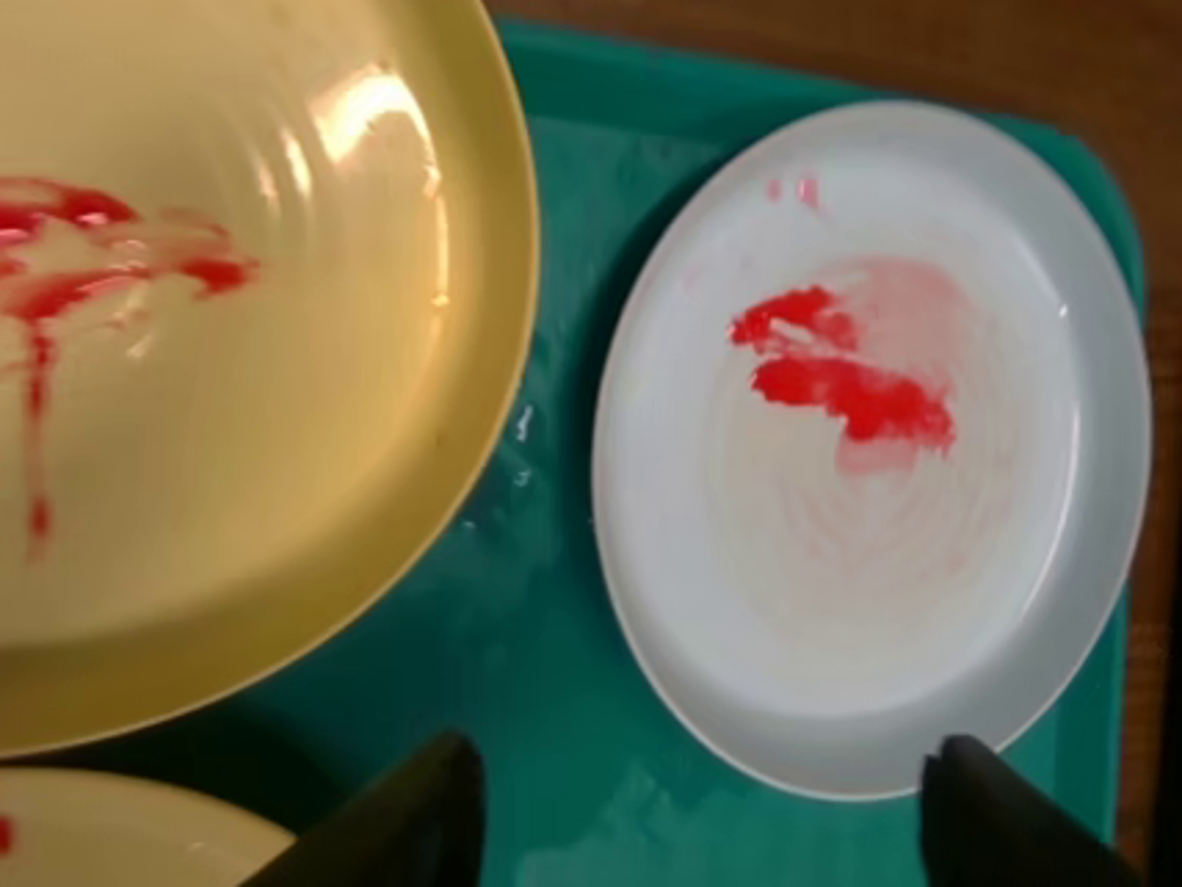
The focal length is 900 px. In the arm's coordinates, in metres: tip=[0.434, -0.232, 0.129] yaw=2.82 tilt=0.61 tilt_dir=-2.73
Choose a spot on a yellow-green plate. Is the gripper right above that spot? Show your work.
Yellow-green plate: pixel (122, 346)
Going straight down, the gripper lands at: (448, 570)
Offset right in the picture: about -0.062 m
Offset up in the picture: about 0.050 m
Picture right, in the arm's axes = (cos(yaw), sin(yaw)) = (cos(2.82), sin(2.82)) = (-0.949, 0.316)
Picture up, in the arm's axes = (-sin(yaw), cos(yaw)) = (-0.316, -0.949)
Move = offset right * picture right + offset up * picture up = -0.062 * (-0.949, 0.316) + 0.050 * (-0.316, -0.949) = (0.043, -0.067) m
Goal = tip + move = (0.434, -0.232) + (0.043, -0.067) = (0.477, -0.299) m
Length of the move = sqrt(0.043^2 + (-0.067)^2) = 0.080 m
Lined up (within 0.02 m)? 0.080 >= 0.02, so no
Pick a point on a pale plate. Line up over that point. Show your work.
Pale plate: pixel (868, 443)
Going straight down, the gripper lands at: (448, 570)
Offset right in the picture: about 0.117 m
Offset up in the picture: about 0.028 m
Picture right, in the arm's axes = (cos(yaw), sin(yaw)) = (cos(2.82), sin(2.82)) = (-0.949, 0.316)
Picture up, in the arm's axes = (-sin(yaw), cos(yaw)) = (-0.316, -0.949)
Move = offset right * picture right + offset up * picture up = 0.117 * (-0.949, 0.316) + 0.028 * (-0.316, -0.949) = (-0.120, 0.010) m
Goal = tip + move = (0.434, -0.232) + (-0.120, 0.010) = (0.314, -0.222) m
Length of the move = sqrt((-0.120)^2 + 0.010^2) = 0.120 m
Already lined up (within 0.02 m)? 0.120 >= 0.02, so no
